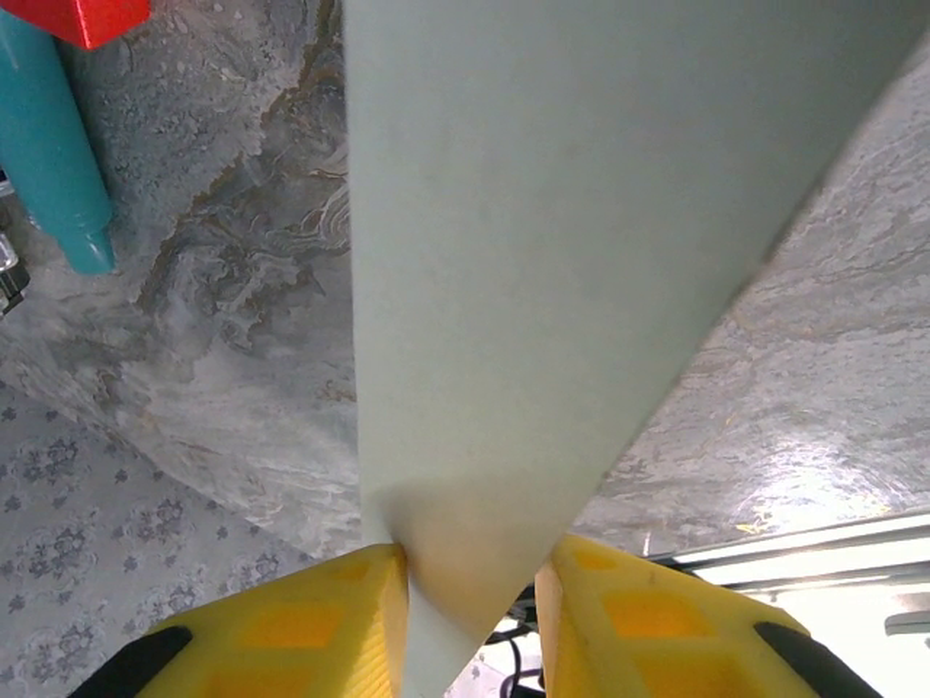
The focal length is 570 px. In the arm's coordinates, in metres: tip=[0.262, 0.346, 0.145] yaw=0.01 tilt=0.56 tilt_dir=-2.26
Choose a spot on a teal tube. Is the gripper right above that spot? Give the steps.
Teal tube: at (47, 159)
Spot straight below the gripper: (473, 564)
Gap right in the picture ~ -0.213 m
Gap up in the picture ~ -0.020 m (measured parallel to the ground, though from here the point appears above the landing spot)
Picture right, in the arm's axes = (cos(yaw), sin(yaw)) = (cos(0.01), sin(0.01)) = (1.000, 0.010)
Picture up, in the arm's axes = (-sin(yaw), cos(yaw)) = (-0.010, 1.000)
Move = gap right * picture right + gap up * picture up = -0.213 * (1.000, 0.010) + (-0.020) * (-0.010, 1.000) = (-0.213, -0.022) m
New position = tip + move = (0.262, 0.346) + (-0.213, -0.022) = (0.049, 0.324) m
Length of the move = sqrt((-0.213)**2 + (-0.022)**2) = 0.214 m
Lined up (within 0.02 m)? 0.214 >= 0.02, so no
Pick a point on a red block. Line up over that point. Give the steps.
Red block: at (85, 22)
Spot straight below the gripper: (473, 564)
Gap right in the picture ~ -0.156 m
Gap up in the picture ~ 0.036 m
Picture right, in the arm's axes = (cos(yaw), sin(yaw)) = (cos(0.01), sin(0.01)) = (1.000, 0.010)
Picture up, in the arm's axes = (-sin(yaw), cos(yaw)) = (-0.010, 1.000)
Move = gap right * picture right + gap up * picture up = -0.156 * (1.000, 0.010) + 0.036 * (-0.010, 1.000) = (-0.156, 0.034) m
New position = tip + move = (0.262, 0.346) + (-0.156, 0.034) = (0.106, 0.380) m
Length of the move = sqrt((-0.156)**2 + 0.034**2) = 0.160 m
Already lined up (within 0.02 m)? 0.160 >= 0.02, so no
